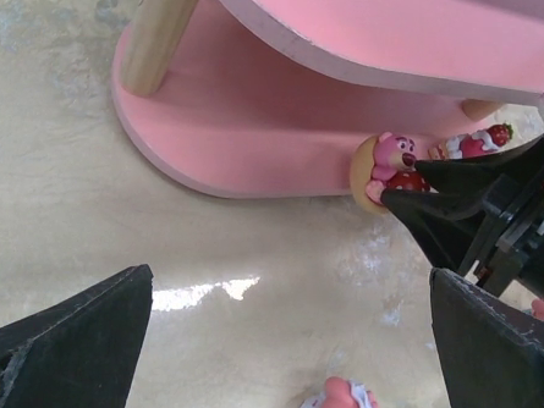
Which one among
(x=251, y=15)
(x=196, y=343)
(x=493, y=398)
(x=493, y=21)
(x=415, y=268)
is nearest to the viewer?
(x=493, y=398)

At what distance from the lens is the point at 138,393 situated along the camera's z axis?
30.8 cm

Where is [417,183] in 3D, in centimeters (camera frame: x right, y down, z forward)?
(10.3, -1.4, 32.9)

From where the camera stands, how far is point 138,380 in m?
0.311

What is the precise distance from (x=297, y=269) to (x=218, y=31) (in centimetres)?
20.8

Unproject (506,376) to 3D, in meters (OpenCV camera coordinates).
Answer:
(0.044, 0.033, 0.086)

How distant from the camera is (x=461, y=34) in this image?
0.852ft

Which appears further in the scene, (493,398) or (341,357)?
(341,357)

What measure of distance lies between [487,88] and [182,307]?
24.2cm

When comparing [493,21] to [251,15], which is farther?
[493,21]

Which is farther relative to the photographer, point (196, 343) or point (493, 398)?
point (196, 343)

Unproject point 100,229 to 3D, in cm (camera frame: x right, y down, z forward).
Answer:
(-11.5, 1.7, 33.3)

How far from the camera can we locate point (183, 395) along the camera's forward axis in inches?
12.53

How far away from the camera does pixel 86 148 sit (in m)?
0.348

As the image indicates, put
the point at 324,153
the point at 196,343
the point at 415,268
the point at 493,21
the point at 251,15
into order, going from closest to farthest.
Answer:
1. the point at 251,15
2. the point at 493,21
3. the point at 196,343
4. the point at 324,153
5. the point at 415,268

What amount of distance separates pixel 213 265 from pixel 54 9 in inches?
9.09

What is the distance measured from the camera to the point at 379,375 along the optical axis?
38.4cm

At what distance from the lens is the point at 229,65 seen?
1.284ft

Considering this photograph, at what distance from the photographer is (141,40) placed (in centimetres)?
30.1

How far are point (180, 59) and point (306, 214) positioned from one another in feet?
0.527

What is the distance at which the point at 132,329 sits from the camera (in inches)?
5.38

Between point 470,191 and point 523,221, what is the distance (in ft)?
0.221

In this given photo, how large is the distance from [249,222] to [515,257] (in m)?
0.211
